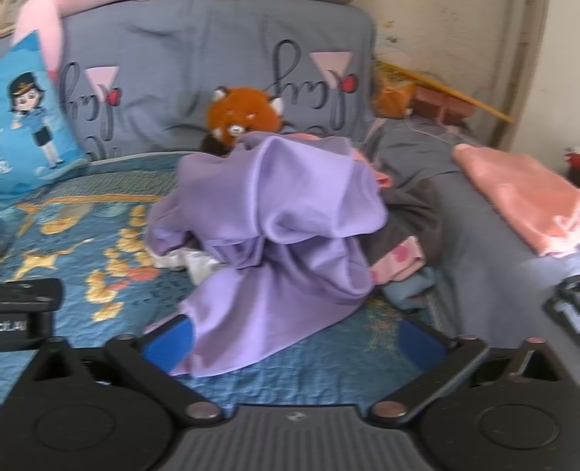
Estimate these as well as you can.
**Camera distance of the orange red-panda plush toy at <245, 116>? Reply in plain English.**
The orange red-panda plush toy at <245, 116> has a depth from the camera of 0.579 m.

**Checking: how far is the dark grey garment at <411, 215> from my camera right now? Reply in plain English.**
The dark grey garment at <411, 215> sits 0.431 m from the camera.

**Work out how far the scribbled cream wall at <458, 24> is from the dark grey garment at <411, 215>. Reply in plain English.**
In the real scene, the scribbled cream wall at <458, 24> and the dark grey garment at <411, 215> are separated by 0.852 m, point to point.

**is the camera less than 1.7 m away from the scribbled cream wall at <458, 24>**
yep

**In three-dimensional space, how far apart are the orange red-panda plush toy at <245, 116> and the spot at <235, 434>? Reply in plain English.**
The distance of the orange red-panda plush toy at <245, 116> from the spot at <235, 434> is about 0.599 m.

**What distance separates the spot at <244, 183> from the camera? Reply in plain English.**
Along the camera's viewing axis, the spot at <244, 183> is 0.289 m out.

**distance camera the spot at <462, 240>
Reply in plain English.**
The range from the camera to the spot at <462, 240> is 0.398 m.

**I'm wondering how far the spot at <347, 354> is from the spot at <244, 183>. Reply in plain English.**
The direct distance between the spot at <244, 183> and the spot at <347, 354> works out to 0.244 m.

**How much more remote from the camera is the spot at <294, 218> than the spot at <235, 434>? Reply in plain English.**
Taking the spot at <235, 434> as the reference, the spot at <294, 218> is farther away by 0.266 m.

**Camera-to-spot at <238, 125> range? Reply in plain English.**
Measured from the camera, the spot at <238, 125> is 0.584 m away.

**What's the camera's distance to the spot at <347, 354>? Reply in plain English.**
The spot at <347, 354> is at a depth of 0.374 m.

